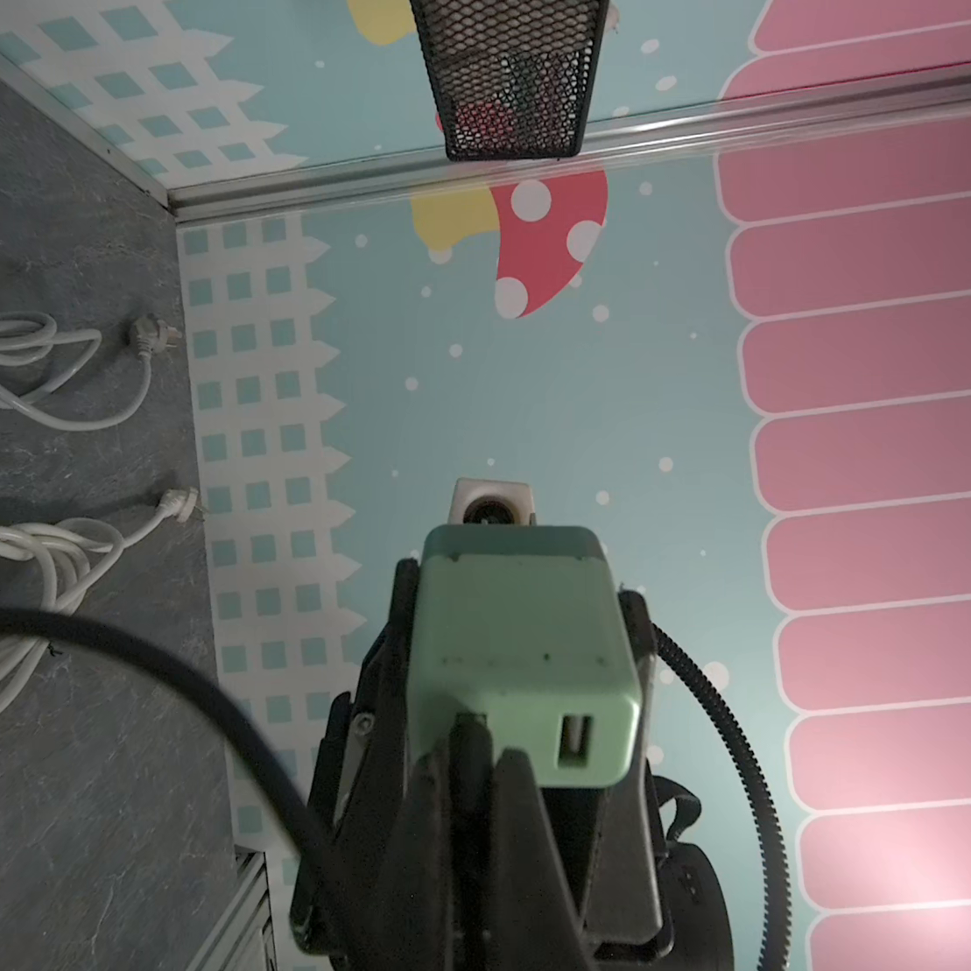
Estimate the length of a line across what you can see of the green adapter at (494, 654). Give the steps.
True size ≈ 3.9 cm
Opposite edges: (411, 652), (632, 659)
Apparent size = √((632 − 411)² + (659 − 652)²) = 221 px
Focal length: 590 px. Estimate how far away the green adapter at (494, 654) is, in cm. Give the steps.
Distance from the camera = focal length × true size ÷ apparent size = 590 × 3.9 ÷ 221 = 10.4 cm
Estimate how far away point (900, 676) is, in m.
0.643
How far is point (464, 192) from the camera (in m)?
0.705
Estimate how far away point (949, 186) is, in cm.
65.3
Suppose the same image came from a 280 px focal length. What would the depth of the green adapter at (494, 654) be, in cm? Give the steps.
Distance from the camera = focal length × true size ÷ apparent size = 280 × 3.9 ÷ 221 = 4.9 cm
